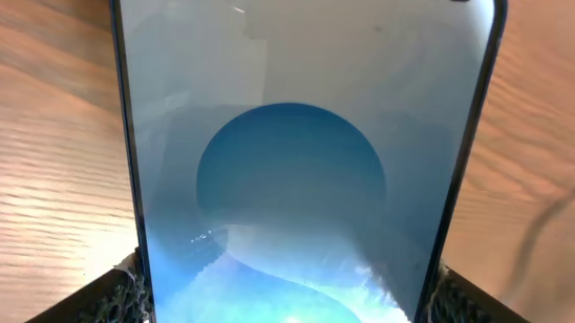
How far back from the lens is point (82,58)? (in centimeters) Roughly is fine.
about 14 centimeters

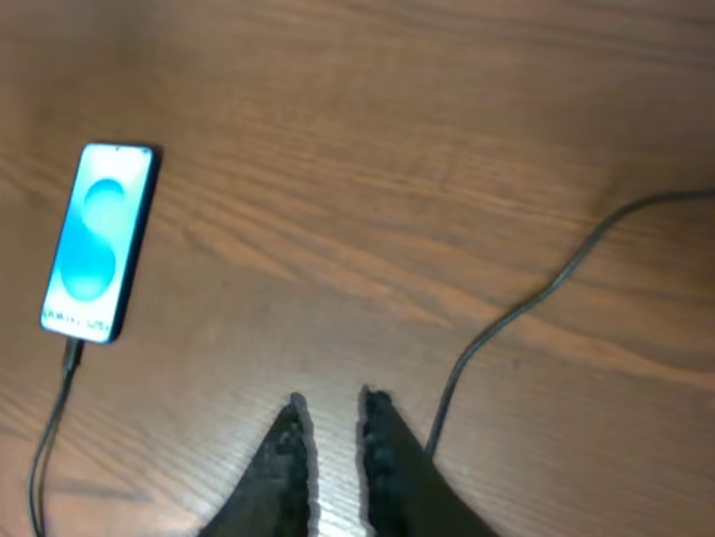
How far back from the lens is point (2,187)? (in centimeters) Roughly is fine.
about 41 centimeters

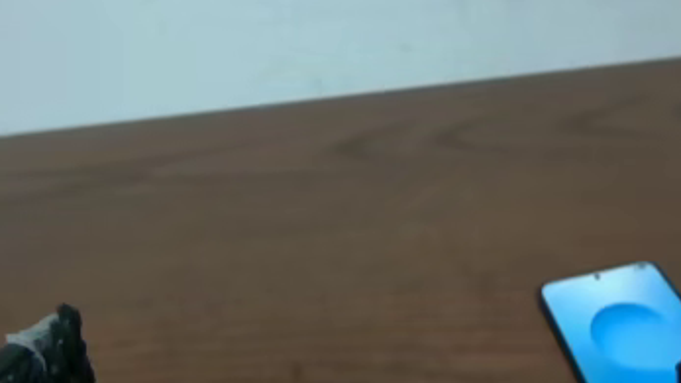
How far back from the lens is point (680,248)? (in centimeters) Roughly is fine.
about 39 centimeters

